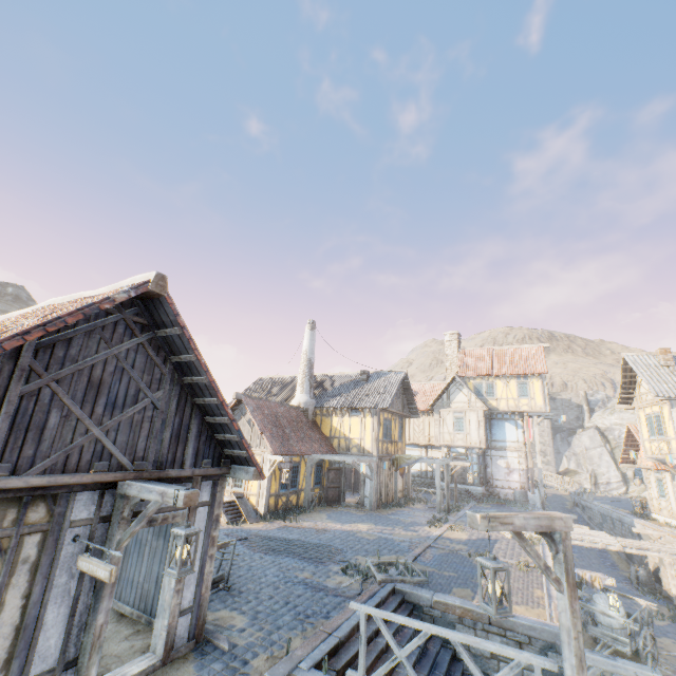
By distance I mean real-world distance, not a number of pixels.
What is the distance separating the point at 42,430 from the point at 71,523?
1.44 m

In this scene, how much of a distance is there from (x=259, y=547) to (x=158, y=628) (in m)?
6.55

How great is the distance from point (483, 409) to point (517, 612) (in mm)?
21137

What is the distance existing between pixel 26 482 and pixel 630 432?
32230 millimetres

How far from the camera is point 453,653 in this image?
8.48m

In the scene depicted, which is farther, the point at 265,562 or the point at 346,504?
the point at 346,504

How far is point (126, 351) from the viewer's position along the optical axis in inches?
209

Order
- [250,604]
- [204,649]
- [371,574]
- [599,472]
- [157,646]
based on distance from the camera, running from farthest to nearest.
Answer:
[599,472] → [371,574] → [250,604] → [204,649] → [157,646]

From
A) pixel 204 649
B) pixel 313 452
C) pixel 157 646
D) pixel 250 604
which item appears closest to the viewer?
pixel 157 646

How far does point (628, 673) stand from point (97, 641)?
9987mm

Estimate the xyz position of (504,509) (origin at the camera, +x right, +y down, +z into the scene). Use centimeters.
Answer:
(1137, 1173, 2309)

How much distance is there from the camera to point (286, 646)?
6.38m

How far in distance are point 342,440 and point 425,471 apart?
13.0m

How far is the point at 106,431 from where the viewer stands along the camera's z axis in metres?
4.96

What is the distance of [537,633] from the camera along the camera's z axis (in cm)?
782

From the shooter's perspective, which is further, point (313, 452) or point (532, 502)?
point (532, 502)

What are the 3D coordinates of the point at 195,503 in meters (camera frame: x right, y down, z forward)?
(-1.94, 2.26, 4.62)

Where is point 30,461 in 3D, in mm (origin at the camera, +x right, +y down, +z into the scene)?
(-3811, 1523, 4184)

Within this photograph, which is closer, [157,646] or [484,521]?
[484,521]

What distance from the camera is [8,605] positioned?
4.10m

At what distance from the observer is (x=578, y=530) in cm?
1670

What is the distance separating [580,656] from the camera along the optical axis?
13.9 feet

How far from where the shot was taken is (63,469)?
4.48 meters
